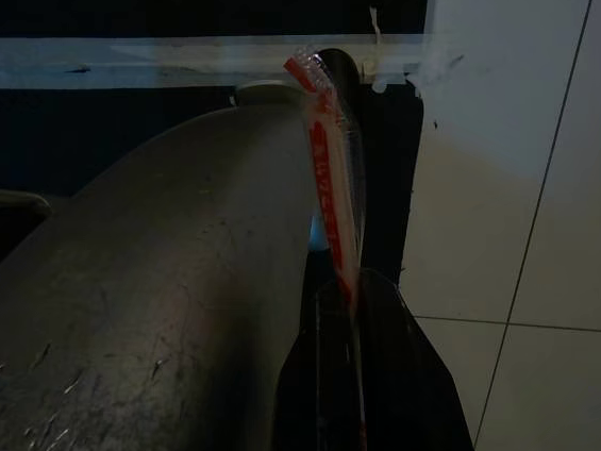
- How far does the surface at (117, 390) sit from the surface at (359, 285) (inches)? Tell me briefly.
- Looks like 2.0in.
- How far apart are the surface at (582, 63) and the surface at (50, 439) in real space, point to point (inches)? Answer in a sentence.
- My estimate is 23.3in.
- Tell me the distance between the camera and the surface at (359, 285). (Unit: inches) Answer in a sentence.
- The surface at (359, 285) sits about 3.5in away.
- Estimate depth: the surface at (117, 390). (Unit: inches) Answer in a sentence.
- It's roughly 3.1in from the lens.
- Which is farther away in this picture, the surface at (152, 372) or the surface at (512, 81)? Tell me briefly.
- Probably the surface at (512, 81).
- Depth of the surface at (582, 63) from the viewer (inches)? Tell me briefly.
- 19.0in.
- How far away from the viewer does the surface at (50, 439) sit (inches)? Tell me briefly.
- About 2.8in from the camera.
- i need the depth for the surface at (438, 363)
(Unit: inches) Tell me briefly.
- 2.8in.
